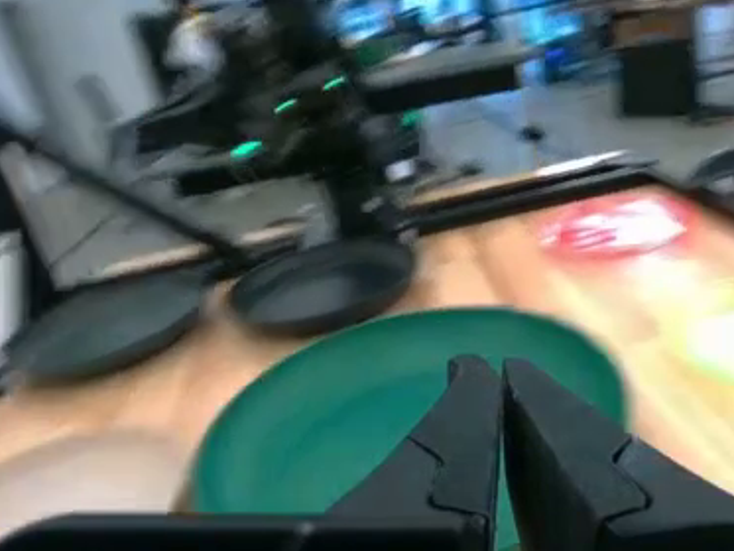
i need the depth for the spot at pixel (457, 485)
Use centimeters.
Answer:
About 6.3 centimetres from the camera.
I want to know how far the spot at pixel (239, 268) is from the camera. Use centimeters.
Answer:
The spot at pixel (239, 268) sits about 77.9 centimetres away.
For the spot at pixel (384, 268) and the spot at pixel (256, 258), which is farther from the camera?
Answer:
The spot at pixel (256, 258) lies farther out.
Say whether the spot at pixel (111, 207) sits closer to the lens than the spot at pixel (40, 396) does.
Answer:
nope
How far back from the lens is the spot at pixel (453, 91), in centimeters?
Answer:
Estimated at 113.5 centimetres.
